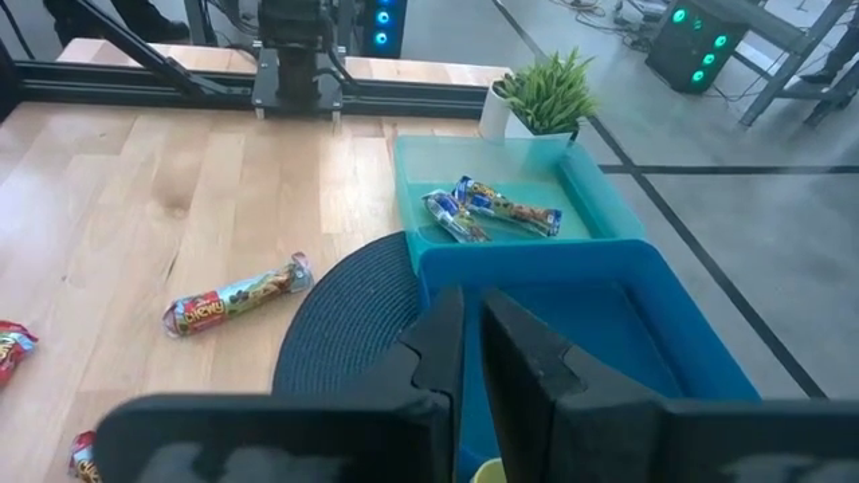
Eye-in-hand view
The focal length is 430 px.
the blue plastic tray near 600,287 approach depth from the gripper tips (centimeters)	35
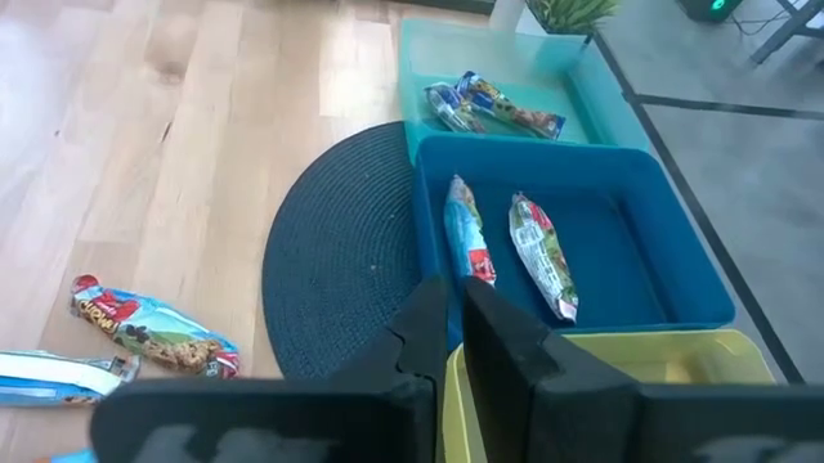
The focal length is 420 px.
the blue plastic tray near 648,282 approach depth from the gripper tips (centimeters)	29
